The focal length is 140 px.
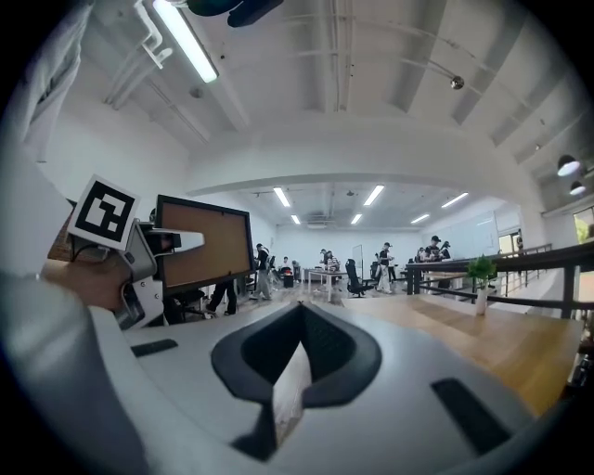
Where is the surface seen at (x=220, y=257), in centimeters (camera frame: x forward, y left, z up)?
(23.6, 15.1, -4.5)

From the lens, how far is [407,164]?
5.193 ft

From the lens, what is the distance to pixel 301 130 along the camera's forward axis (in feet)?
6.296

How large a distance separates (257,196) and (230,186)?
2.293 metres

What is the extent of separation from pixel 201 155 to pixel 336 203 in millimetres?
4494

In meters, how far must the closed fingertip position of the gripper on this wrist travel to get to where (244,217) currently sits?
0.254

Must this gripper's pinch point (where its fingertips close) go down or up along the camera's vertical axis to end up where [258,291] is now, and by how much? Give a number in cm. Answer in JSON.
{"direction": "down", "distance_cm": 163.2}

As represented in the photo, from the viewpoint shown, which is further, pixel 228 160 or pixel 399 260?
pixel 399 260

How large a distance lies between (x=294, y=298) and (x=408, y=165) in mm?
3863

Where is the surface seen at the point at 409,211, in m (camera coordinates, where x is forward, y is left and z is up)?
(5.119, -4.617, 0.896)

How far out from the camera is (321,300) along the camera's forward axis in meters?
3.484

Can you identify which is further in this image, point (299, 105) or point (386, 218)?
point (386, 218)

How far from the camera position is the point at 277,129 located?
1.993 meters

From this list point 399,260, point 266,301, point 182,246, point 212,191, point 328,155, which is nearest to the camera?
point 182,246

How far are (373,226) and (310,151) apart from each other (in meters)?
4.746

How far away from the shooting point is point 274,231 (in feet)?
19.578

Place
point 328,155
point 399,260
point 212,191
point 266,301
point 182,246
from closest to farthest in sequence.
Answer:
point 182,246 < point 328,155 < point 212,191 < point 266,301 < point 399,260

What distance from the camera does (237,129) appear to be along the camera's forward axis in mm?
2024

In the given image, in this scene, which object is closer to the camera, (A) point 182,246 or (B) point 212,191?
(A) point 182,246

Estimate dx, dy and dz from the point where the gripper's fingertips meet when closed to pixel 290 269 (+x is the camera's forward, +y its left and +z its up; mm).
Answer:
(5570, 449, -1465)

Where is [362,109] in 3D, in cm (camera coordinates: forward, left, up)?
(183.7, -103.9, 212.0)

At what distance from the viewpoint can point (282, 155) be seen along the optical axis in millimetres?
1881

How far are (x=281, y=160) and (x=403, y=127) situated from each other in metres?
2.110

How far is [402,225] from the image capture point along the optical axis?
5.191 meters

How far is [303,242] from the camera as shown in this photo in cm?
580.1

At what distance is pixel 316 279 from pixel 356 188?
13.490 feet

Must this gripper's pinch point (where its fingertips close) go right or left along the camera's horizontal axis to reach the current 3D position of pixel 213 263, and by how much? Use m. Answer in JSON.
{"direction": "left", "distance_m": 0.149}
